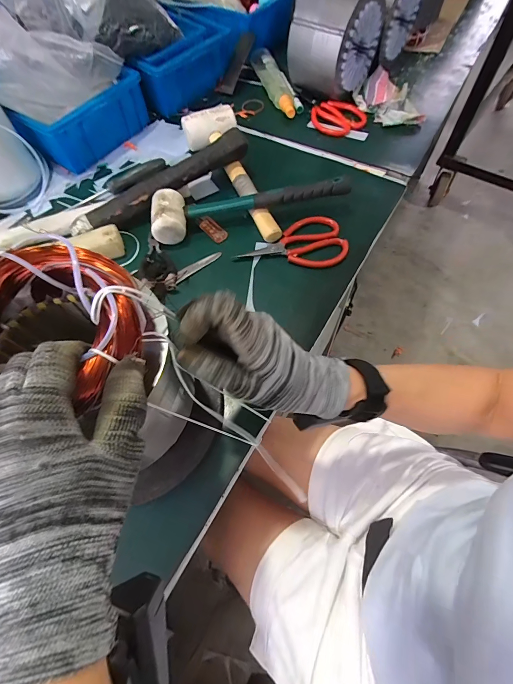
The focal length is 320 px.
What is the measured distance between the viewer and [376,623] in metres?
0.313

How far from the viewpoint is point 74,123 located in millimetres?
501

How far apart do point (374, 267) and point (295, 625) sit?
122.2cm

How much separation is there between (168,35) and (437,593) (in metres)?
0.841

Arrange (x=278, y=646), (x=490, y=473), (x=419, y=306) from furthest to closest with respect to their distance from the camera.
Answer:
(x=419, y=306)
(x=490, y=473)
(x=278, y=646)

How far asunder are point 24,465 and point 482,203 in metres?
1.889

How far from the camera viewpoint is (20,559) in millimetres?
132

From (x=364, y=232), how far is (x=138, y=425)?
0.433 meters

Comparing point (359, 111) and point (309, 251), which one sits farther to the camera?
point (359, 111)

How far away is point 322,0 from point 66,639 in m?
0.768

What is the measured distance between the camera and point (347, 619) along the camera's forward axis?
371 millimetres

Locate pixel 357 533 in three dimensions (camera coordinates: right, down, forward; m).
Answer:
(0.130, 0.247, 0.413)

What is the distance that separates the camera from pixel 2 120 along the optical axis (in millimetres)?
487

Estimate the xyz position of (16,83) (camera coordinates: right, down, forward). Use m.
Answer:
(-0.348, -0.375, 0.464)

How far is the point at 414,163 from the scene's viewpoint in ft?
1.745

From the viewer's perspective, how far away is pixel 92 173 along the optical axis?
54.7 cm

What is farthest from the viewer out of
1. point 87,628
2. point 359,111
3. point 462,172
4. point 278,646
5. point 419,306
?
point 462,172

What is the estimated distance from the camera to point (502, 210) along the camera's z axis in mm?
1477

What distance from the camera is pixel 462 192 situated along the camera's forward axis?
4.705 feet

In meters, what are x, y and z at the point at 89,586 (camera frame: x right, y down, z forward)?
(-0.073, 0.106, 0.139)

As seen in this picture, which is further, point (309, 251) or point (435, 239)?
point (435, 239)

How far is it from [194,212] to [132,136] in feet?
0.890

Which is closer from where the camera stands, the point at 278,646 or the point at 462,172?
the point at 278,646
